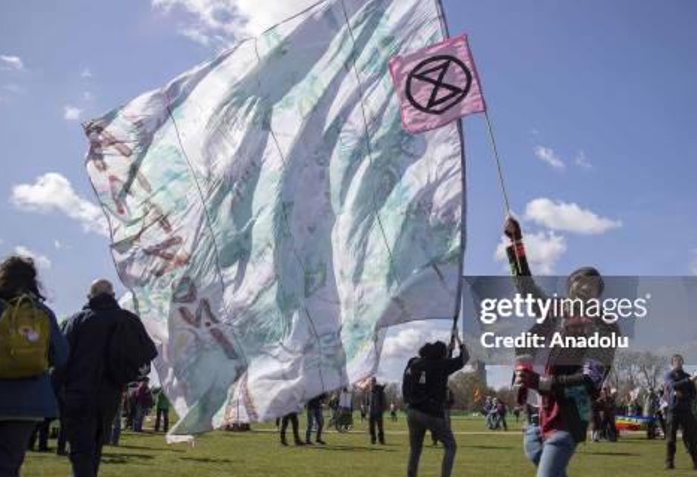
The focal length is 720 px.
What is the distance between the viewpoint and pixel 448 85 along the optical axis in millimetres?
10816

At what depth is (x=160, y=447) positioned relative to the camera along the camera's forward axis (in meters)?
20.8

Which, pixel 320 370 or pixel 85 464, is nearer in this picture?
pixel 85 464

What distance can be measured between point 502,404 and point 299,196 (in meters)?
38.2

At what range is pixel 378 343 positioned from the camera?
995 cm

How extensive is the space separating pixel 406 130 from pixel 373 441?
1696 cm

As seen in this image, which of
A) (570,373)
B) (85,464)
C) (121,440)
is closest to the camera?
(570,373)

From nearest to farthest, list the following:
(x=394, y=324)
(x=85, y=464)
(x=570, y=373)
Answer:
(x=570, y=373) < (x=85, y=464) < (x=394, y=324)

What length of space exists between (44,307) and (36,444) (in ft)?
48.6

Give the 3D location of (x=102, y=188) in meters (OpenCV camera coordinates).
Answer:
(-4.12, -0.84, 12.29)

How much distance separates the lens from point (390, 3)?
11.8 meters

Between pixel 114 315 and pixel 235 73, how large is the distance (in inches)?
237

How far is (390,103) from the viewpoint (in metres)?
11.2

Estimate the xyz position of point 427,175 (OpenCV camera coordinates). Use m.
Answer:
(1.17, -0.94, 10.65)

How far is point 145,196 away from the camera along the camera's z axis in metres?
12.1

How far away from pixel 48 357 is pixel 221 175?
19.2 ft

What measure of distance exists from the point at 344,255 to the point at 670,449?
10101 millimetres

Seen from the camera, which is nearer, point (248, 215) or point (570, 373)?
point (570, 373)

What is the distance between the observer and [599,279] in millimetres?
6042

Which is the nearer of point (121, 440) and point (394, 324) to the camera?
point (394, 324)

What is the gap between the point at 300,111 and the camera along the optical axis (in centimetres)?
1180

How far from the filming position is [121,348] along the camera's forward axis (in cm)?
763

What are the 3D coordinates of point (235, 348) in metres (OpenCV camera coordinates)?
(-1.69, 1.64, 10.95)
